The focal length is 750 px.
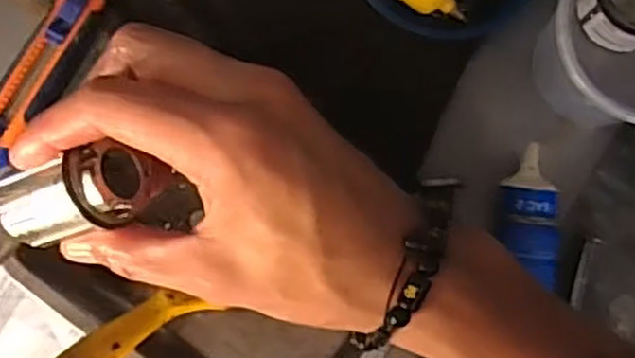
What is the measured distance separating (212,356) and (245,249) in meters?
0.281

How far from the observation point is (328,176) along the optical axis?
24.9 cm

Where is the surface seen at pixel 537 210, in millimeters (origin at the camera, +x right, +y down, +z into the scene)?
(152, 22, 507)

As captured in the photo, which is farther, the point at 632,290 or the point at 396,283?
the point at 632,290

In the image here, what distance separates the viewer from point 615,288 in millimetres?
528

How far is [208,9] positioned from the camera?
1.758 feet

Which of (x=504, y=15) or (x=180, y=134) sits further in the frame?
(x=504, y=15)

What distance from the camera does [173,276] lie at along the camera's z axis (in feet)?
0.872

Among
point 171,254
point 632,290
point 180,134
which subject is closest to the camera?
point 180,134

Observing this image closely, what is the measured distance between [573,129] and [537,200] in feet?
0.233

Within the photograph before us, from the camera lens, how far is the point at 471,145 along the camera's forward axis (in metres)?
0.536

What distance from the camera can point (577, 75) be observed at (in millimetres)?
456

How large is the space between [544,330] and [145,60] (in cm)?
17.2

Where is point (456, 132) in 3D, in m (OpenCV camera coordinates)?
(0.101, -0.034, 0.539)

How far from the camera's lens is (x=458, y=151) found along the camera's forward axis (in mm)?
536

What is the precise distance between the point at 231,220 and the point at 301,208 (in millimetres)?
24

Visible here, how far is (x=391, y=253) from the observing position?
0.255m

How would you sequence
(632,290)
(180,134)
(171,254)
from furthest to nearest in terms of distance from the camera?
1. (632,290)
2. (171,254)
3. (180,134)

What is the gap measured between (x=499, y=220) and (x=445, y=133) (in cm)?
7.5

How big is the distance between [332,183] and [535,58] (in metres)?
0.347

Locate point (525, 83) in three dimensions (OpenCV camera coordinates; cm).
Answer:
(15.3, -7.0, 54.4)

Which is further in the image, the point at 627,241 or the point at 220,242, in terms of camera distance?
the point at 627,241

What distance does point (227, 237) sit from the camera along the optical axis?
0.250 meters
